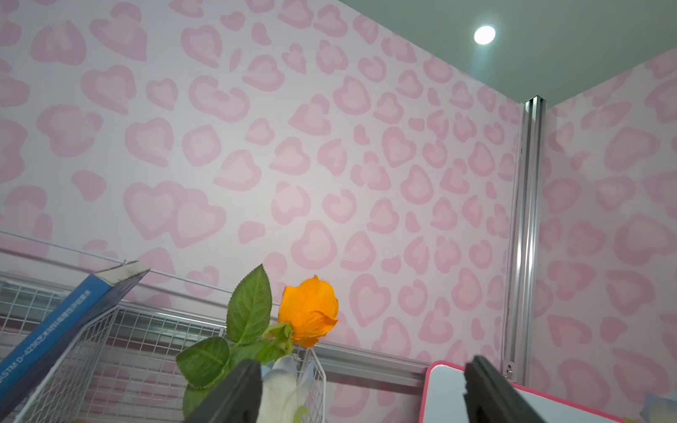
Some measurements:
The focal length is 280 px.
[request] Do you think the spot at x=590, y=344 or the spot at x=490, y=159 is closer to the camera?
[reply] spot at x=590, y=344
[request] Is the spot at x=628, y=392 farther from the camera than the spot at x=563, y=227, or is it the other way around?
[reply] spot at x=563, y=227
[request] Tell which is farther away: the spot at x=192, y=108 or the spot at x=496, y=276.
[reply] spot at x=496, y=276
[request] How far does the camera sit from the spot at x=620, y=349, in cm? Roughly is fine.
[reply] 38
[request] How far is it from the spot at x=628, y=392 over to the spot at x=563, y=227, in cm? Roughly is fine.
[reply] 25
